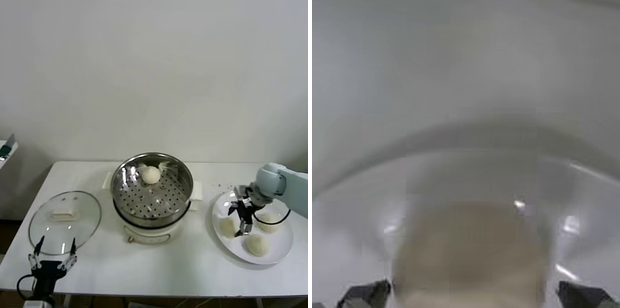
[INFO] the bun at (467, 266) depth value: 0.239 m
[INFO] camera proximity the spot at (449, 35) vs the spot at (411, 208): the spot at (411, 208)
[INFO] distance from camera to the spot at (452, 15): 0.281 m
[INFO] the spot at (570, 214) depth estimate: 0.242 m
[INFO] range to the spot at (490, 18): 0.282 m
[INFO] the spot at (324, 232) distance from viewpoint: 0.236 m
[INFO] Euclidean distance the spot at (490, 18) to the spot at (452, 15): 0.024 m
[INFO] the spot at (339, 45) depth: 0.274 m
